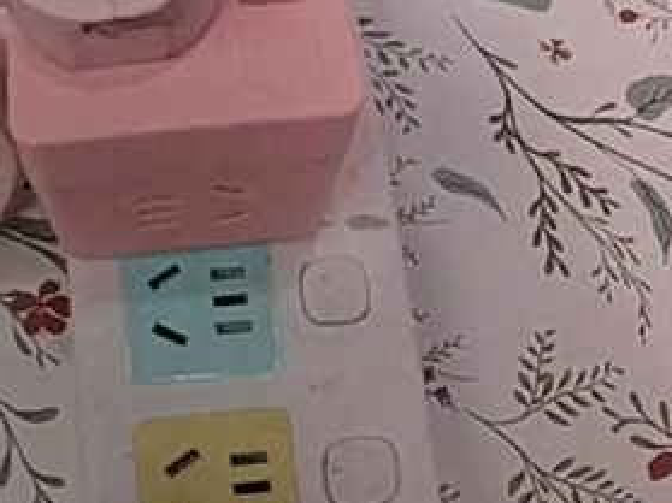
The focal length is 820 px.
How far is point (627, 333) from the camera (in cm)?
22.1
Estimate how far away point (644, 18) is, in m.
0.253
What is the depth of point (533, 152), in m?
0.234
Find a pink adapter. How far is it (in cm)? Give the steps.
Position in the image: (210, 145)
Opposite edges: (10, 77), (358, 43)
Size in pixels = sqrt((358 - 10)^2 + (77 - 43)^2) = 350 px
Physical size: about 5.8 cm
Distance from the camera = focal length * physical size / size in pixels = 820 * 5.8 / 350 = 13.6 cm
